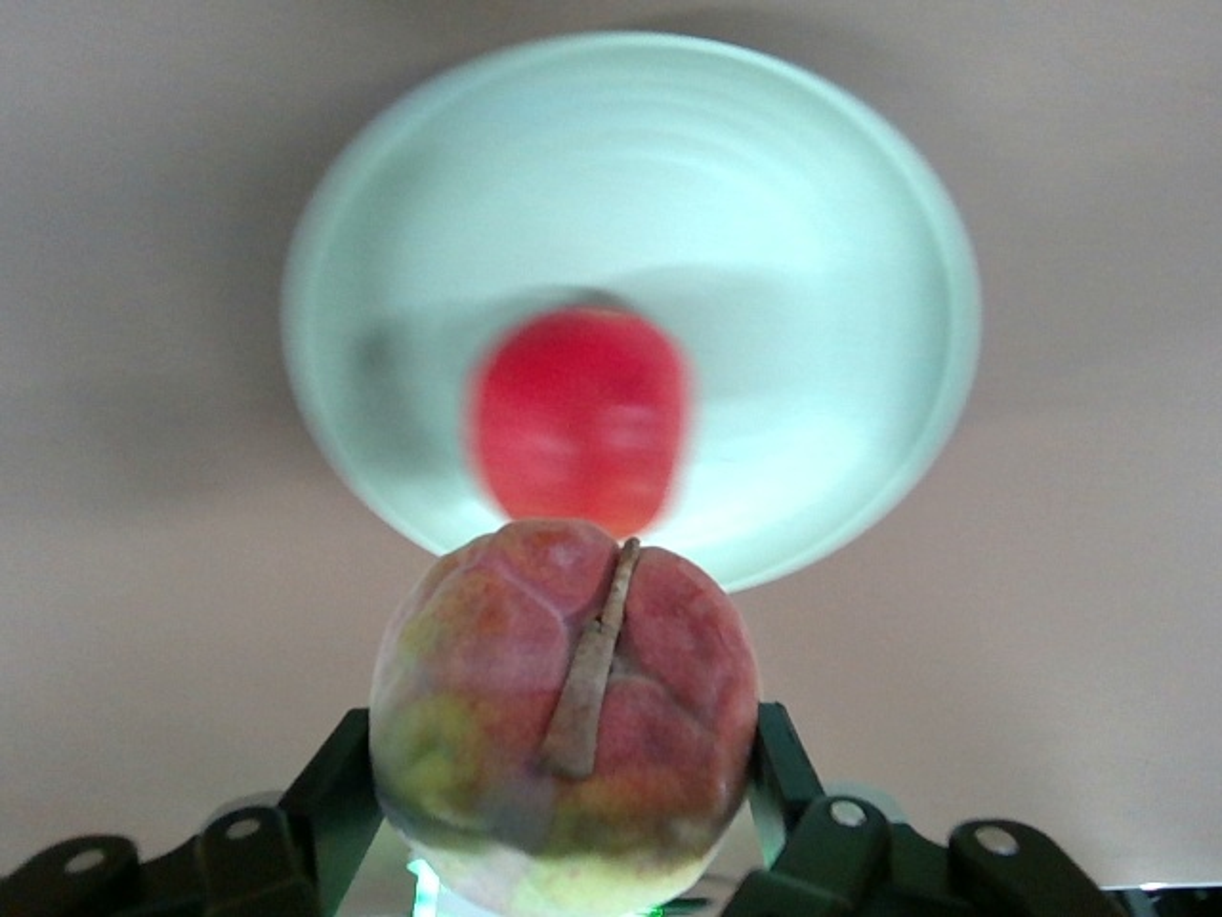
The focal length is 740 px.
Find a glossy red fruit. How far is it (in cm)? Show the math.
Position in the image: (579, 400)
Opposite edges: (473, 395), (682, 433)
Size in pixels = sqrt((682 - 473)^2 + (433 - 395)^2) = 212 px
Actual size ≈ 7.1 cm
Depth = focal length * actual size / size in pixels = 740 * 7.1 / 212 = 24.8 cm
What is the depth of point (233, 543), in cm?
34.2
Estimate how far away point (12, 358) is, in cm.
27.4
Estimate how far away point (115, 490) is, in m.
0.319
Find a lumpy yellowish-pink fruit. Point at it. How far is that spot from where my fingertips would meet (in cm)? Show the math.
Where the fingertips would meet: at (566, 730), depth ≈ 16.4 cm
Lumpy yellowish-pink fruit: at (531, 841), depth ≈ 11.1 cm
Ahead = object depth - fingertip depth = 11.1 - 16.4 = -5.3 cm
Right of the fingertips ≈ -0.2 cm
Down from the fingertips ≈ -0.2 cm
Distance = sqrt(ahead^2 + right^2 + down^2) = sqrt((-5.3)^2 + (-0.2)^2 + (-0.2)^2) = 5.3 cm
